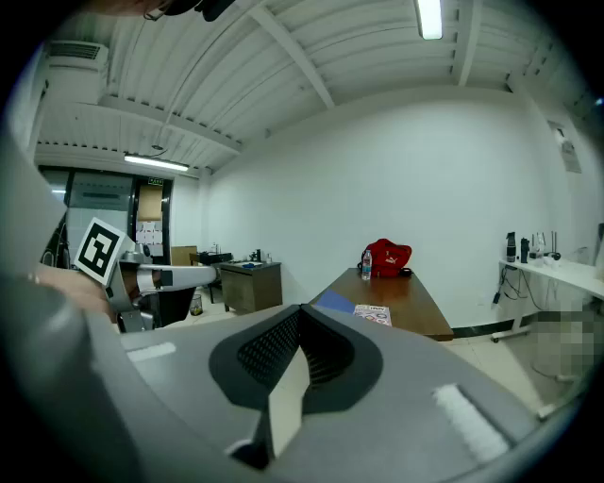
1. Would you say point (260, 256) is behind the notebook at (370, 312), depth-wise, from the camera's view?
yes
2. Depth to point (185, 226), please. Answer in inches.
approximately 112.7 inches
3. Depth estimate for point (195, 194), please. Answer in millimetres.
approximately 3074 millimetres
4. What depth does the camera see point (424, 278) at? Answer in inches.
approximately 39.7 inches
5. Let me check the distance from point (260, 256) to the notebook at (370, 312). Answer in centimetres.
approximately 178.0 centimetres
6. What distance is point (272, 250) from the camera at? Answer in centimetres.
approximately 191.7 centimetres
